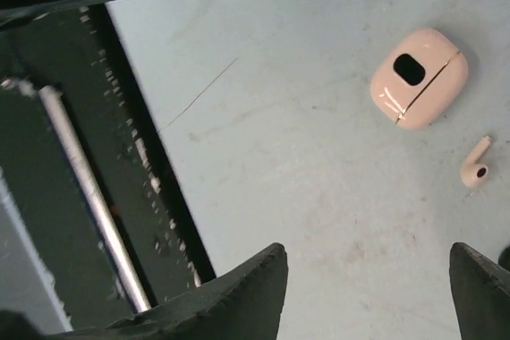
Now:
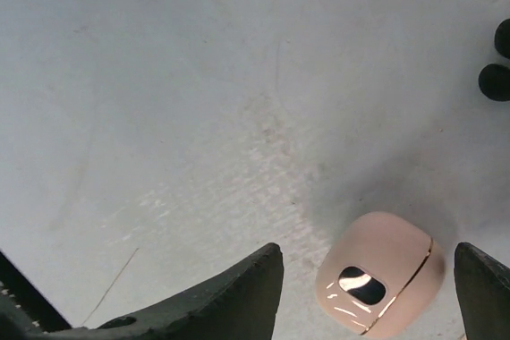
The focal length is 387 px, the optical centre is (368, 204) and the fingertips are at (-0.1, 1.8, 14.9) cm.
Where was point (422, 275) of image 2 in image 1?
[450, 69]
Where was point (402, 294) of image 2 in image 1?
[435, 81]
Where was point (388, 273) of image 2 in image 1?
[428, 62]
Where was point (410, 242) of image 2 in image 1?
[443, 50]
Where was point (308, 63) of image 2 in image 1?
out of view
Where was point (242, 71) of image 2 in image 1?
out of view
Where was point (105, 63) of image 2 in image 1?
out of view
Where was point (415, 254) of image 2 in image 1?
[446, 56]
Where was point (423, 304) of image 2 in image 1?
[449, 98]
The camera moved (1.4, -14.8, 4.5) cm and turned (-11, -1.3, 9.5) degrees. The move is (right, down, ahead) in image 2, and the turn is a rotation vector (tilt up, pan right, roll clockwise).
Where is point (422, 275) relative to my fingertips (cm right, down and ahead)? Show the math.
Match in image 1: (450, 69)
Lens distortion: small
With the camera's turn undone = (450, 69) rotated by (11, 1.3, -9.5) degrees = (435, -36)
Parallax in y = -36 - 275 = -311 px
Pixels from centre = -36 - 204 = -240 px
Depth = (focal length × move down - pixels from centre × move ahead) / parallax = (387 × (-14.8) - (-240) × 4.5) / (-311) = (-5727.6 - (-1080)) / (-311) = -4647.6 / (-311) = 14.9 cm
Right of the camera = (x - centre x) × depth / focal length = (422 - 368) × 14.9 / 387 = 2.1 cm
Down from the camera = (y - centre y) × depth / focal length = (275 - 204) × 14.9 / 387 = 2.7 cm
From the fingertips = (right, down, depth) - fingertips = (2.1, 2.7, 14.9) - (-0.1, 1.8, 14.9) = (2.2, 0.9, 0.0) cm
Between the fingers? maybe
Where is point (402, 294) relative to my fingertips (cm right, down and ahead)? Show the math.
Match in image 1: (435, 81)
Lens distortion: small
With the camera's turn undone = (435, 81) rotated by (11, 1.3, -9.5) degrees = (421, -19)
Parallax in y = -19 - 294 = -313 px
Pixels from centre = -19 - 204 = -223 px
Depth = (focal length × move down - pixels from centre × move ahead) / parallax = (387 × (-14.8) - (-223) × 4.5) / (-313) = (-5727.6 - (-1003.5)) / (-313) = -4724.1 / (-313) = 15.1 cm
Right of the camera = (x - centre x) × depth / focal length = (402 - 368) × 15.1 / 387 = 1.3 cm
Down from the camera = (y - centre y) × depth / focal length = (294 - 204) × 15.1 / 387 = 3.5 cm
From the fingertips = (right, down, depth) - fingertips = (1.3, 3.5, 15.1) - (-0.1, 1.8, 14.9) = (1.4, 1.7, 0.2) cm
Between the fingers? maybe
